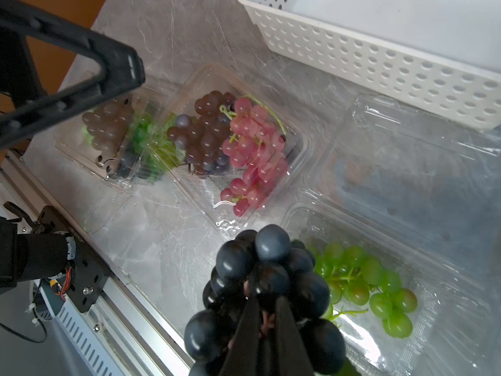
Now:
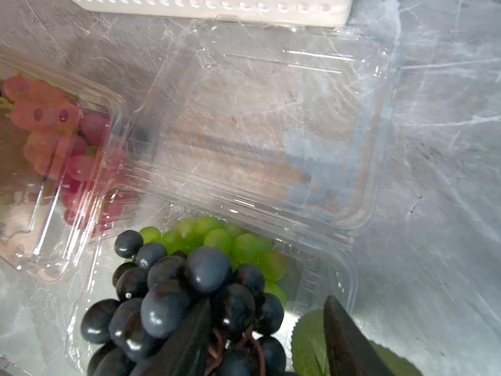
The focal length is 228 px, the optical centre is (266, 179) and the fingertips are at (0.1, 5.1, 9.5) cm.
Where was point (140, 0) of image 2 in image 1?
[324, 62]
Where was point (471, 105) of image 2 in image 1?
out of view
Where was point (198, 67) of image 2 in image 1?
[352, 121]
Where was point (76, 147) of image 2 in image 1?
[268, 157]
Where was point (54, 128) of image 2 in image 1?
[256, 139]
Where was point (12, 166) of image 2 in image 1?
[209, 151]
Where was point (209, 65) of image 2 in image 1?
[360, 122]
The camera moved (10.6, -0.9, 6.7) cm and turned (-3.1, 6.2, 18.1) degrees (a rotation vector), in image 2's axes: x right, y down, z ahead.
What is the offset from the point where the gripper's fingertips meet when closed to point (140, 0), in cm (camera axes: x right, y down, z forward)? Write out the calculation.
Match in image 1: (324, 62)
Lens distortion: small
Without the rotation = (324, 62) rotated by (3.1, -6.2, -18.1) degrees = (259, 39)
Parallax in x = 259 - 140 = 119 px
Pixels from centre = 259 - 266 = -7 px
Depth = (focal length * move right - pixels from centre * move ahead) / parallax = (228 * 10.6 - (-7) * 6.7) / 119 = (2416.8 - (-46.9)) / 119 = 2463.7 / 119 = 20.7 cm
Right of the camera ~ -11.4 cm
Down from the camera ~ -15.2 cm
From the fingertips = (right, down, depth) - fingertips = (-11.4, -15.2, 20.7) - (0.1, 5.1, 9.5) = (-11.5, -20.3, 11.2) cm
Between the fingers? no
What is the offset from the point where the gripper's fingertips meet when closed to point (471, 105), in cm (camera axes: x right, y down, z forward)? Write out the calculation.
Match in image 1: out of view, so can't triangulate
Depth by eye ~ 15.3 cm
Right of the camera ~ 13.8 cm
Down from the camera ~ -4.6 cm
From the fingertips = (right, down, depth) - fingertips = (13.8, -4.6, 15.3) - (0.1, 5.1, 9.5) = (13.7, -9.7, 5.8) cm
Between the fingers? no
